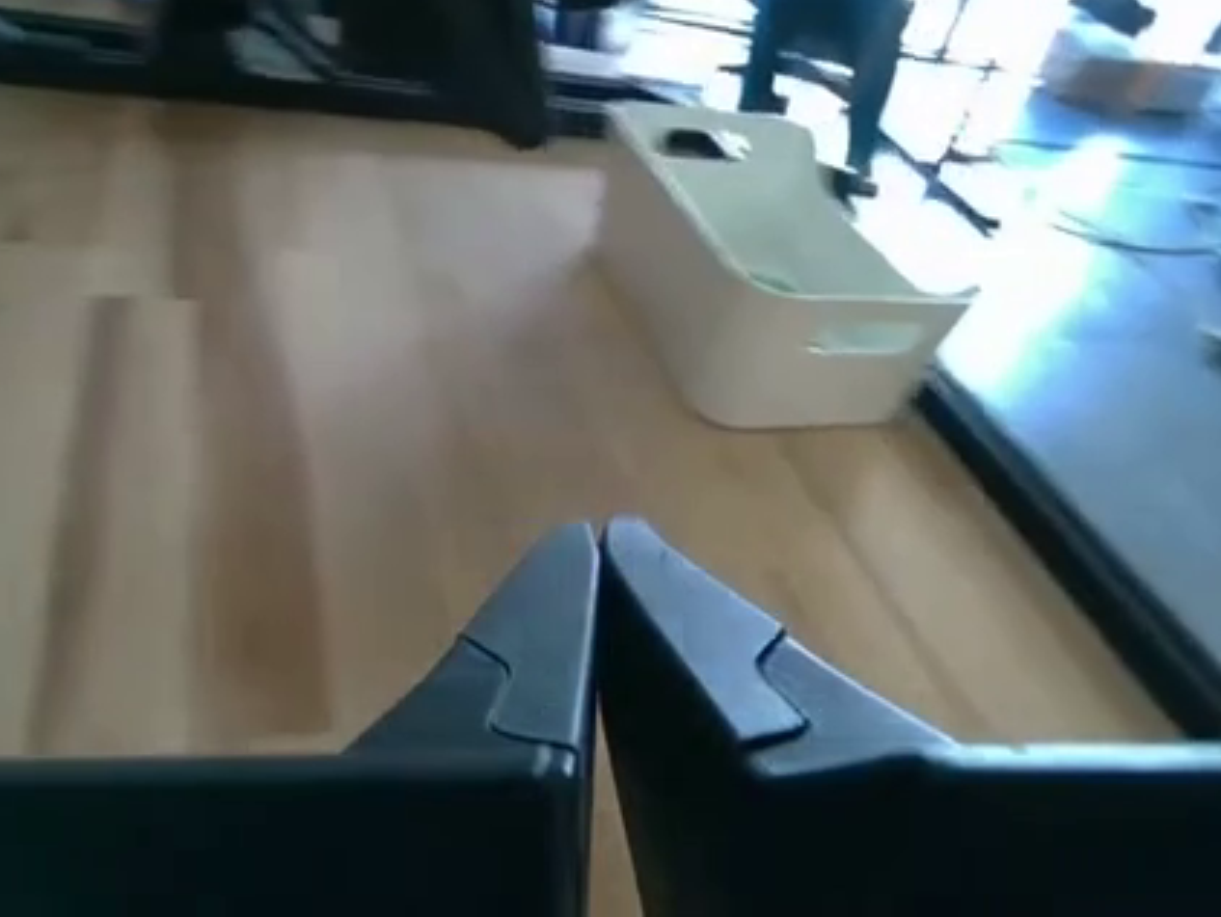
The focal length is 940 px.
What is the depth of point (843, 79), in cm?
287.9
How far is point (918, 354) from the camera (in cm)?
44.4
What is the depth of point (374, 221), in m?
0.532
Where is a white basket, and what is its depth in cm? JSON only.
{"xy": [797, 334], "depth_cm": 41.4}
